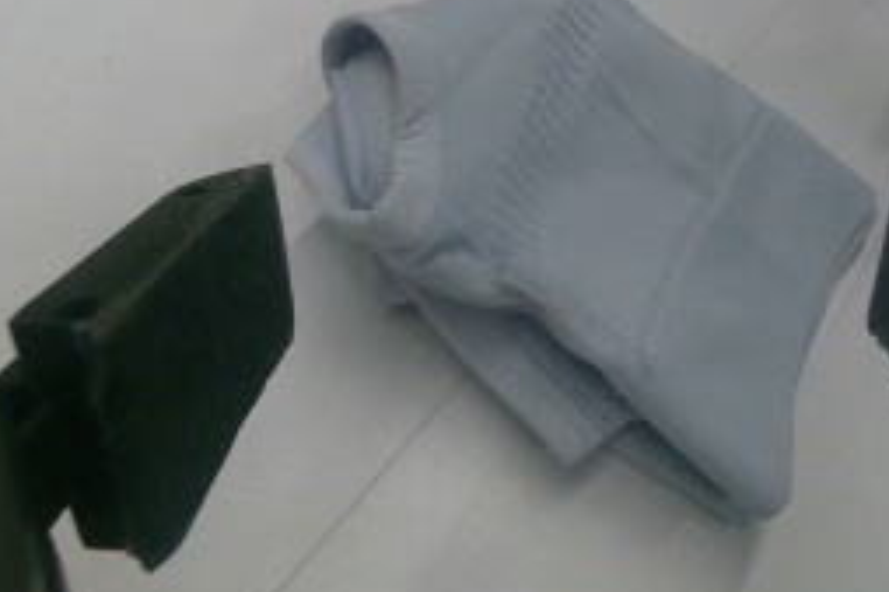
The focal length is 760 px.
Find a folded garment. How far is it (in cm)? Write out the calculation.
Position in the image: (614, 236)
Opposite edges: (330, 29), (796, 381)
Span in the image = sqrt((796 - 330)^2 + (381 - 29)^2) = 584 px
Real span ≈ 17.9 cm
Depth = focal length * real span / span in the image = 760 * 17.9 / 584 = 23.3 cm
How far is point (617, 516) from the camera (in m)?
0.224
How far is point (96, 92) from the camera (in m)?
0.267
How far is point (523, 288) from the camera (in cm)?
19.8
